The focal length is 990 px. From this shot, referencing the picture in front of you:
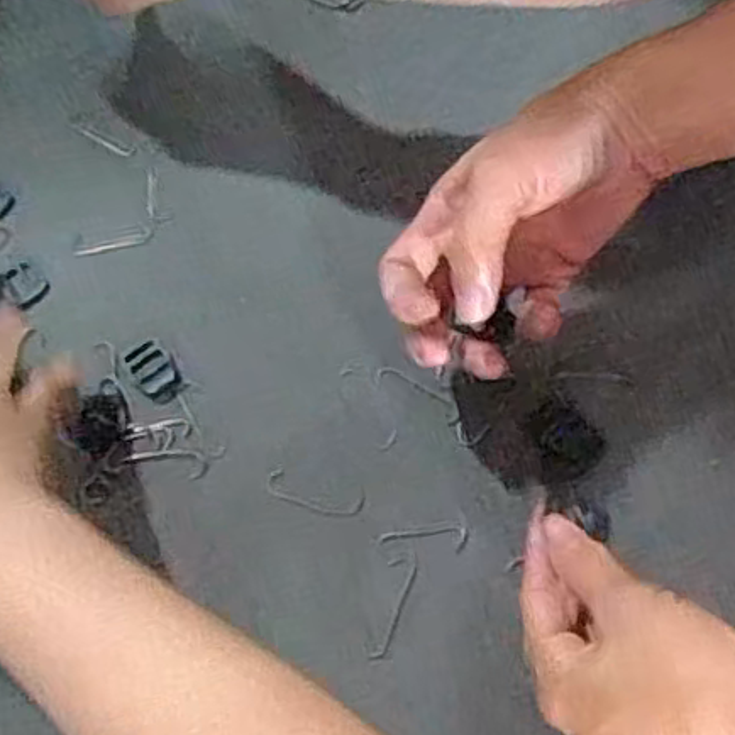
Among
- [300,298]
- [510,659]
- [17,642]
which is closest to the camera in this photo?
[17,642]

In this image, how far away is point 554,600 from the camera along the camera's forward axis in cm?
37.1

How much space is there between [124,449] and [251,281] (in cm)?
10.1

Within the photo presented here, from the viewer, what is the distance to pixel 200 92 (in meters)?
0.517

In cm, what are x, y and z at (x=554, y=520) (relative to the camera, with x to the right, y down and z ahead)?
(7.3, 6.0, 38.4)

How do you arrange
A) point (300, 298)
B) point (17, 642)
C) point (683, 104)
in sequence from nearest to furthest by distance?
point (17, 642)
point (683, 104)
point (300, 298)

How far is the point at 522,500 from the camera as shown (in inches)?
17.76

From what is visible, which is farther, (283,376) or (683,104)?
(283,376)

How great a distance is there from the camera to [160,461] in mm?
464

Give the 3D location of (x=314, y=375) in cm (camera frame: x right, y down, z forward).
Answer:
(-2.5, 0.4, 47.6)

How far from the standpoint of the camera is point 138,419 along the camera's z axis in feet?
1.545

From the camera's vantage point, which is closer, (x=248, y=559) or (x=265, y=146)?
(x=248, y=559)

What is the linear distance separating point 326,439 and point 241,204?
0.434 ft

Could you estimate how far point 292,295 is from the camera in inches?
19.31

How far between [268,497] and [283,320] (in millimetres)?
87

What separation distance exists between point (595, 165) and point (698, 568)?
7.68 inches

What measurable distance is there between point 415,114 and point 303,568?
0.237 metres

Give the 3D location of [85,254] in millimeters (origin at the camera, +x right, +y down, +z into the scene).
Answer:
(-141, -56, 502)

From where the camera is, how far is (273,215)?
50.8 centimetres

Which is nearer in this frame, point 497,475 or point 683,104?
point 683,104

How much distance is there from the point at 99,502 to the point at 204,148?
18.9cm

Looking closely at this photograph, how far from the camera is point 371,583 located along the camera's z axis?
442 mm

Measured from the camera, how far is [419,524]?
1.472 feet
